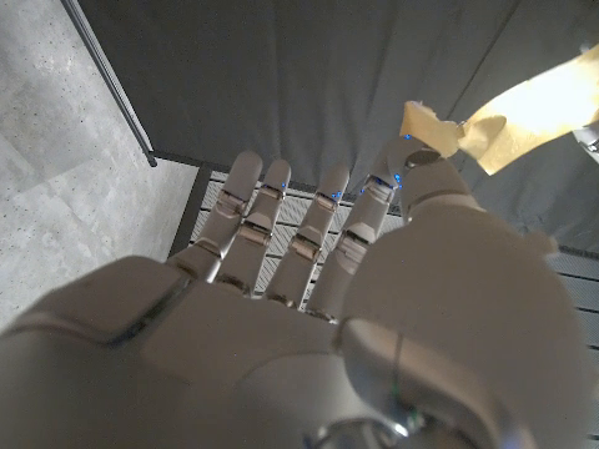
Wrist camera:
The point at (x=44, y=232) sits 27 in from the camera.
From the viewpoint of this photo, the point at (x=35, y=190) is 25 in away.
The point at (x=190, y=77) lies at roughly 24 in from the camera.
